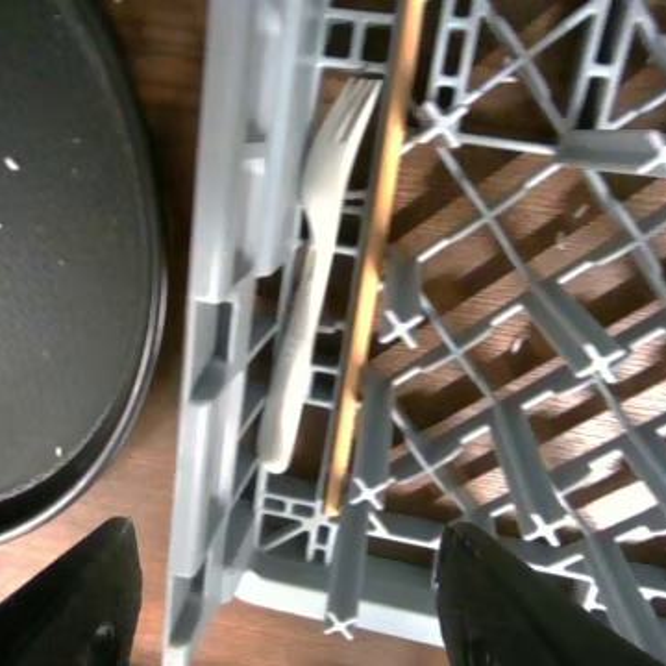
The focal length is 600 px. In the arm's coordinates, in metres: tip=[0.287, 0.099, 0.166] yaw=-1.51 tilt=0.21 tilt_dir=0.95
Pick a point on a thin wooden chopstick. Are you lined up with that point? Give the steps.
Thin wooden chopstick: at (365, 304)
Going straight down, the gripper lands at: (354, 310)
Offset right in the image ≈ 0.004 m
Offset up in the image ≈ 0.003 m
Image right, in the arm's axes = (cos(yaw), sin(yaw)) = (cos(-1.51), sin(-1.51)) = (0.061, -0.998)
Image up, in the arm's axes = (-sin(yaw), cos(yaw)) = (0.998, 0.061)
Move = offset right × image right + offset up × image up = 0.004 × (0.061, -0.998) + 0.003 × (0.998, 0.061) = (0.003, -0.004) m
New position = tip + move = (0.287, 0.099) + (0.003, -0.004) = (0.290, 0.095) m
Length of the move = √(0.003² + (-0.004)²) = 0.005 m
Lined up (within 0.02 m)? 0.005 < 0.02, so yes
